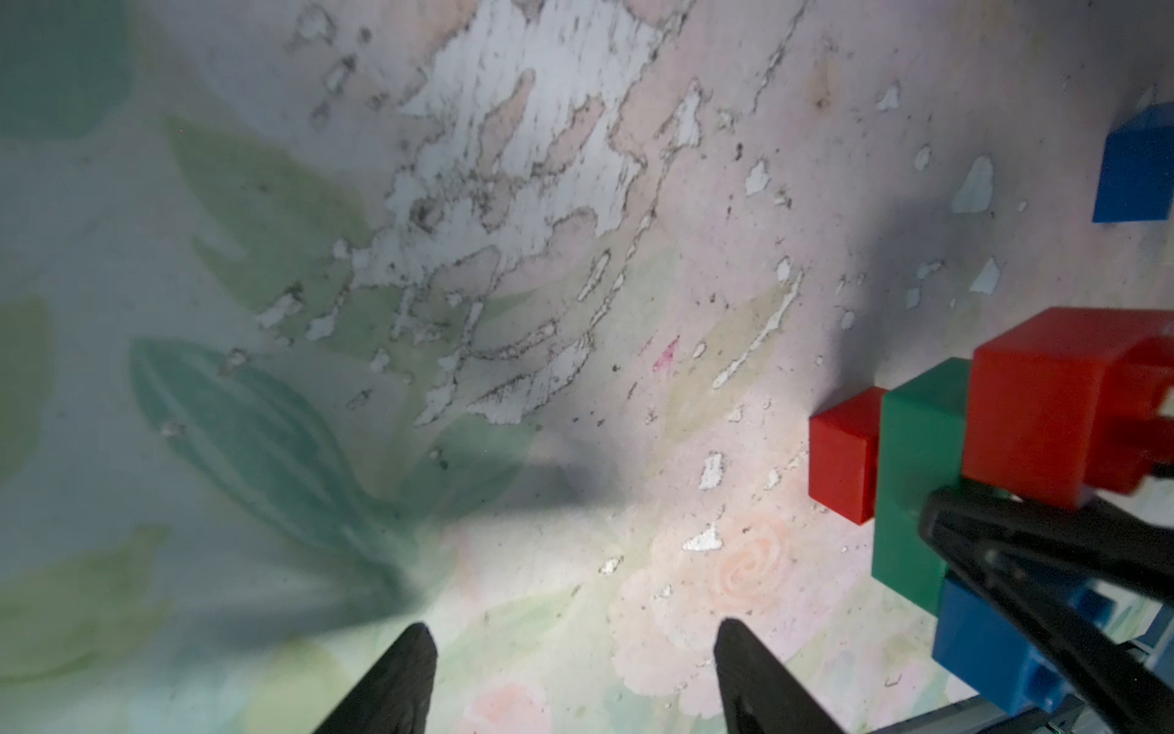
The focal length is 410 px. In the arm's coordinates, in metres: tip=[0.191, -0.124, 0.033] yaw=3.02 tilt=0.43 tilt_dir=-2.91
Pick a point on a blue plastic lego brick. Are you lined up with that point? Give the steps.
Blue plastic lego brick: pixel (984, 651)
Going straight down, the gripper lands at: (544, 564)
Error right in the image ≈ 0.114 m
Error up in the image ≈ -0.024 m
Image right, in the arm's axes = (cos(yaw), sin(yaw)) = (cos(3.02), sin(3.02)) = (-0.993, 0.121)
Image up, in the arm's axes = (-sin(yaw), cos(yaw)) = (-0.121, -0.993)
Move = error right × image right + error up × image up = 0.114 × (-0.993, 0.121) + (-0.024) × (-0.121, -0.993) = (-0.110, 0.038) m
New position = tip + move = (0.191, -0.124) + (-0.110, 0.038) = (0.081, -0.086) m
Distance to move = √((-0.110)² + 0.038²) = 0.116 m
Lined up (within 0.02 m)? 0.116 ≥ 0.02, so no
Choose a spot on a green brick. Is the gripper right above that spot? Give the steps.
Green brick: pixel (923, 408)
Going straight down, the gripper lands at: (544, 564)
Error right in the image ≈ 0.101 m
Error up in the image ≈ 0.038 m
Image right, in the arm's axes = (cos(yaw), sin(yaw)) = (cos(3.02), sin(3.02)) = (-0.993, 0.121)
Image up, in the arm's axes = (-sin(yaw), cos(yaw)) = (-0.121, -0.993)
Move = error right × image right + error up × image up = 0.101 × (-0.993, 0.121) + 0.038 × (-0.121, -0.993) = (-0.105, -0.026) m
New position = tip + move = (0.191, -0.124) + (-0.105, -0.026) = (0.086, -0.150) m
Distance to move = √((-0.105)² + (-0.026)²) = 0.108 m
Lined up (within 0.02 m)? 0.108 ≥ 0.02, so no
